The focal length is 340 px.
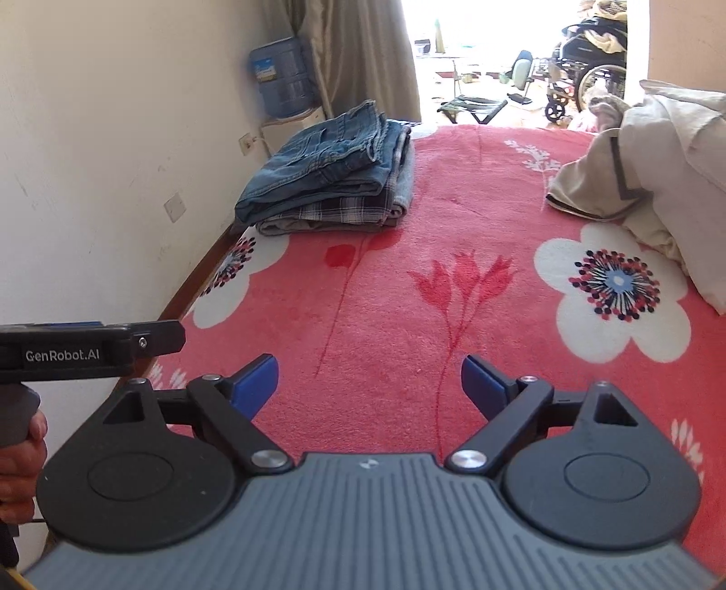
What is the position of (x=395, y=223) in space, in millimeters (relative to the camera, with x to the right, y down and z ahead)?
(38, -88, 492)

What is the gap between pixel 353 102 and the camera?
5.367 ft

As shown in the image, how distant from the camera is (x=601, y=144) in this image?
0.420 m

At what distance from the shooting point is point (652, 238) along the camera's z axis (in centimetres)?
36.4

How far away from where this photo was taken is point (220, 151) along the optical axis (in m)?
1.305

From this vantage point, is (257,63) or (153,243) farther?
(257,63)

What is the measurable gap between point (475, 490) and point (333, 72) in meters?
1.845

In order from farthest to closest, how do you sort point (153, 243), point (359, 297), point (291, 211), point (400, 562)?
point (153, 243) > point (291, 211) > point (359, 297) > point (400, 562)

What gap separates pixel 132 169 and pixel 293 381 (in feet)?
3.441

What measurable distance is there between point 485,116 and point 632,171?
3.862ft

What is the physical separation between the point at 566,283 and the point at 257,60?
62.09 inches

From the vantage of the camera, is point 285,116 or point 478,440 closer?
point 478,440

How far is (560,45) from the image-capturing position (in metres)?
1.446

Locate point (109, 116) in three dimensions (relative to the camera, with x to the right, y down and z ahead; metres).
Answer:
(-0.849, -0.549, 0.768)

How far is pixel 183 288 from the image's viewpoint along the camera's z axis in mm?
1205

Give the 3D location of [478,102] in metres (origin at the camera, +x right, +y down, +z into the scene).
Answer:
(0.551, -0.912, 1.474)

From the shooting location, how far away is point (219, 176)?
1329 millimetres

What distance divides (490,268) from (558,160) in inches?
13.34

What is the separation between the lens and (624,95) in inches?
51.04

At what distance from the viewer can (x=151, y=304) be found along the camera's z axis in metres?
1.057

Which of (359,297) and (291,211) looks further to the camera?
(291,211)

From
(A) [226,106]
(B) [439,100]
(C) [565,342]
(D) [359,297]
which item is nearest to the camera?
(C) [565,342]

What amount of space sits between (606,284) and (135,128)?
1.338 m
